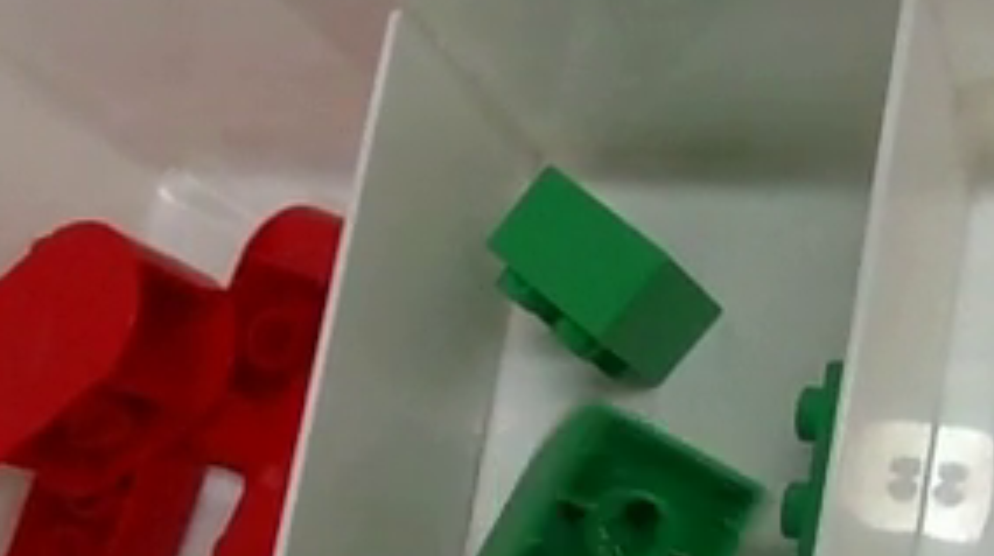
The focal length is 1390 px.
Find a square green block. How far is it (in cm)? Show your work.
Position in the image: (617, 302)
Opposite edges: (513, 211), (680, 354)
Apparent size = sqrt((680 - 513)^2 + (354 - 211)^2) = 220 px
Physical size ≈ 4.1 cm
Depth = focal length * physical size / apparent size = 1390 * 4.1 / 220 = 25.9 cm
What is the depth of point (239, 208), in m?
0.335
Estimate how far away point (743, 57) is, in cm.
22.7
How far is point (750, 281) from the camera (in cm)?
26.2
